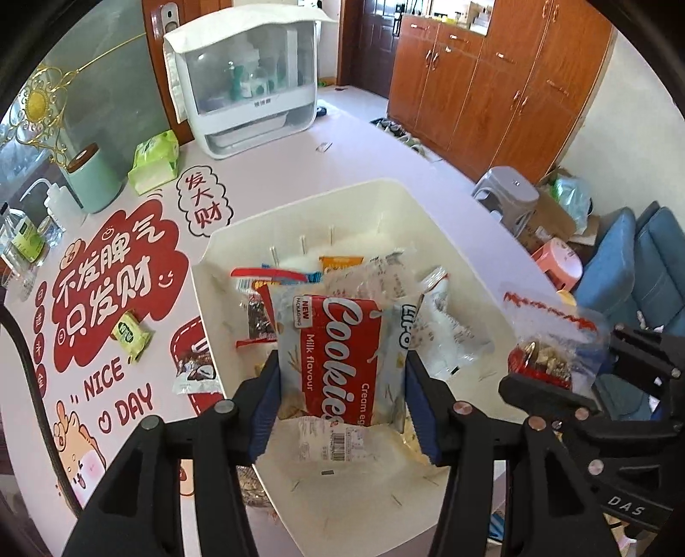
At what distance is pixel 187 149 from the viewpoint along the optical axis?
1.528ft

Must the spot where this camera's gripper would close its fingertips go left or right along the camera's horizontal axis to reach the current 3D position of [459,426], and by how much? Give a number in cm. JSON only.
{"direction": "right", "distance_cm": 3.6}

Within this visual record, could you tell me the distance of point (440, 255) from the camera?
268 mm

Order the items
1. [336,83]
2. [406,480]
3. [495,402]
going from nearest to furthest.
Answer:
[406,480], [495,402], [336,83]

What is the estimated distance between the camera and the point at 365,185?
0.926 ft

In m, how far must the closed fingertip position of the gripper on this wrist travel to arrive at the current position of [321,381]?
0.024

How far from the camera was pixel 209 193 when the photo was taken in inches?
15.36

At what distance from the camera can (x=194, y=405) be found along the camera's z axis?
0.237 m

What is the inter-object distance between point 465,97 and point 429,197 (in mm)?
1532

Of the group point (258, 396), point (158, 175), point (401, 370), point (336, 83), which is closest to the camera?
point (258, 396)

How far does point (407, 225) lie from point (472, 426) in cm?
27.0

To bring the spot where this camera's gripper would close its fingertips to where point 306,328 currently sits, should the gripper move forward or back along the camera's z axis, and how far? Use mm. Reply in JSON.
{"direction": "back", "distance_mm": 22}

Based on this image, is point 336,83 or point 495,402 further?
point 336,83

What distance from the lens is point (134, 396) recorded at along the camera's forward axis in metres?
0.229

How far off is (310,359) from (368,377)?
0.085 feet

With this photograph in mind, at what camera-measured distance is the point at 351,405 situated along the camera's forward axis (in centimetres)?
10.8

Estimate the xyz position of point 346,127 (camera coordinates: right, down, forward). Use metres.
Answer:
(0.012, -0.365, 0.510)

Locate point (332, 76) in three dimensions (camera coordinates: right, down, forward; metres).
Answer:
(-0.102, -2.597, 2.426)

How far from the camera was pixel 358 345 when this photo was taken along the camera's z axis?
0.360 feet

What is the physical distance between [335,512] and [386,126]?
2214 millimetres

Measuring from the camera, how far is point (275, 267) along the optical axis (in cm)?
31.8

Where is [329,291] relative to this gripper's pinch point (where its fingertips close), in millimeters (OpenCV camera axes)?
(-10, -34, 112)

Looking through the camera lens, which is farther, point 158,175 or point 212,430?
point 158,175

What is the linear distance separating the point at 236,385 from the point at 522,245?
1.635 m

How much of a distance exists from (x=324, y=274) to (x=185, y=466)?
0.275 meters

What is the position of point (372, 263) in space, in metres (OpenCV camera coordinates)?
(0.029, -0.025, 0.242)

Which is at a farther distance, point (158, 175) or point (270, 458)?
point (158, 175)
